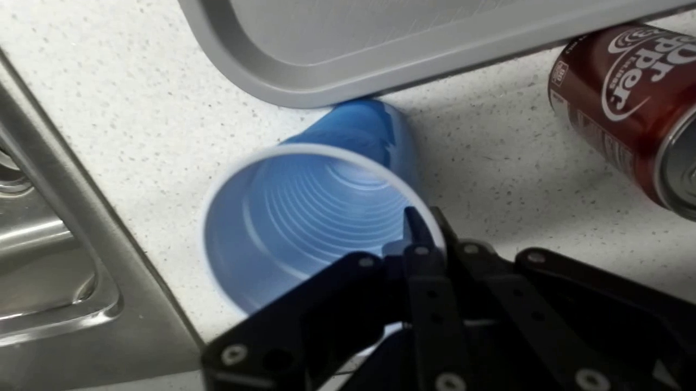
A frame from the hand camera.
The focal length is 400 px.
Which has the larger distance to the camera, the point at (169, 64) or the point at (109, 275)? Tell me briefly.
the point at (109, 275)
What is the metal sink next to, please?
The speckled countertop
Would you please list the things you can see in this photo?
I can see a blue plastic cup, a gray tray, a Dr Pepper can, part of a metal sink, a speckled counter and a black gripper.
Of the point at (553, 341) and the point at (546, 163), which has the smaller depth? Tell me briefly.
Going with the point at (553, 341).
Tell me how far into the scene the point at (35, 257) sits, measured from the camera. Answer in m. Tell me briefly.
Depth: 0.440 m.
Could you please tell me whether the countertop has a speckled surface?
Yes, the countertop is light with small dark speckles.
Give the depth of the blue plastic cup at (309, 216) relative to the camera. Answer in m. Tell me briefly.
Depth: 0.203 m.
